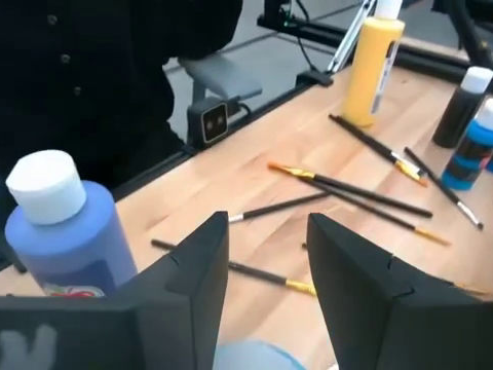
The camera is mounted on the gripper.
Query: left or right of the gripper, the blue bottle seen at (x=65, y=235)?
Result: left
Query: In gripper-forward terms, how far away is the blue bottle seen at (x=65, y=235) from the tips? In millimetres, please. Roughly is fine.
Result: 34
